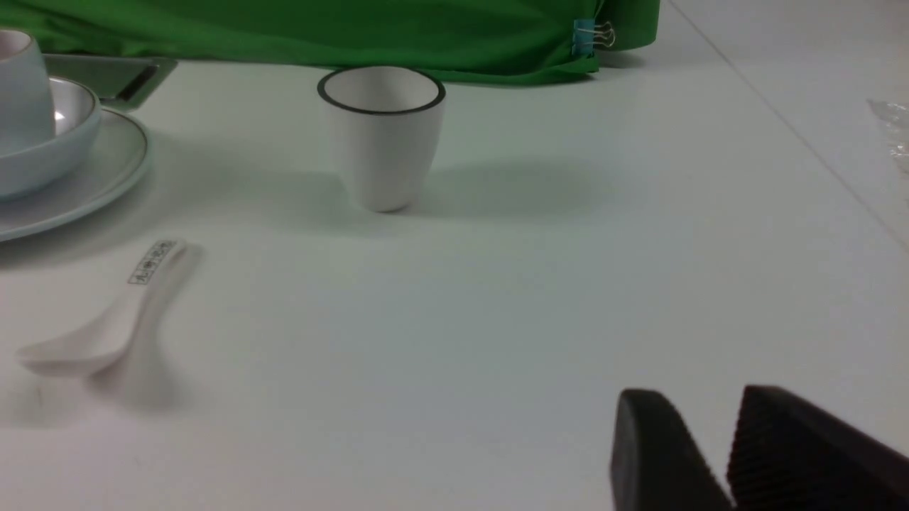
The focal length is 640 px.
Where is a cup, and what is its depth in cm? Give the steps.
Location: (377, 155)
Opposite edges: (377, 66), (403, 206)
Size in the image = sqrt((403 - 377)^2 + (206 - 66)^2) = 142 px
Real size ≈ 9.2 cm
Distance from the camera = focal length * real size / size in the image = 640 * 9.2 / 142 = 41.5 cm
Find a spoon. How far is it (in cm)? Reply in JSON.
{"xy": [77, 353], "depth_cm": 30.2}
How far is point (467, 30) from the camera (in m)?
0.60
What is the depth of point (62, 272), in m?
0.35
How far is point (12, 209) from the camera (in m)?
0.38
